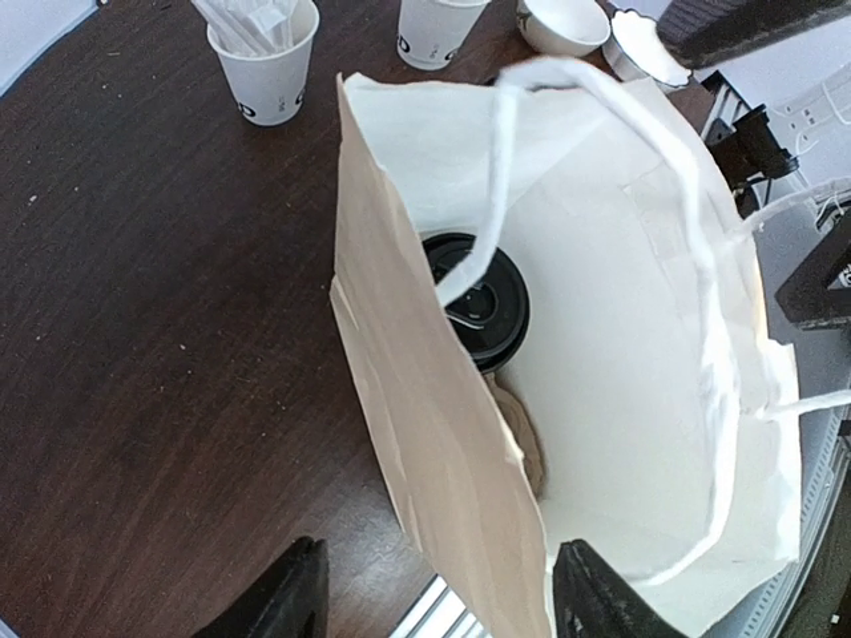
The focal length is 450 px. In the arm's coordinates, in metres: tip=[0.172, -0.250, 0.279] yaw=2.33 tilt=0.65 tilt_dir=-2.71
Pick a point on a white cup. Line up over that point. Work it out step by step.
White cup: at (267, 85)
Going straight down, the gripper lands at: (361, 457)
Offset right in the picture ≈ -0.097 m
Offset up in the picture ≈ 0.287 m
Picture right, in the arm's axes = (cos(yaw), sin(yaw)) = (cos(2.33), sin(2.33)) = (-0.688, 0.725)
Picture up, in the arm's axes = (-sin(yaw), cos(yaw)) = (-0.725, -0.688)
Move = offset right × picture right + offset up × picture up = -0.097 × (-0.688, 0.725) + 0.287 × (-0.725, -0.688) = (-0.141, -0.268) m
Goal = tip + move = (0.172, -0.250) + (-0.141, -0.268) = (0.031, -0.518) m
Length of the move = √((-0.141)² + (-0.268)²) = 0.303 m
Lined up before the move (within 0.02 m)? 0.303 ≥ 0.02, so no
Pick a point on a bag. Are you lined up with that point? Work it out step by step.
Bag: at (648, 368)
Going straight down, the gripper lands at: (361, 457)
Offset right in the picture ≈ 0.131 m
Offset up in the picture ≈ 0.057 m
Picture right, in the arm's axes = (cos(yaw), sin(yaw)) = (cos(2.33), sin(2.33)) = (-0.688, 0.725)
Picture up, in the arm's axes = (-sin(yaw), cos(yaw)) = (-0.725, -0.688)
Move = offset right × picture right + offset up × picture up = 0.131 × (-0.688, 0.725) + 0.057 × (-0.725, -0.688) = (-0.131, 0.056) m
Goal = tip + move = (0.172, -0.250) + (-0.131, 0.056) = (0.041, -0.194) m
Length of the move = √((-0.131)² + 0.056²) = 0.142 m
Lined up (within 0.02 m)? 0.142 ≥ 0.02, so no
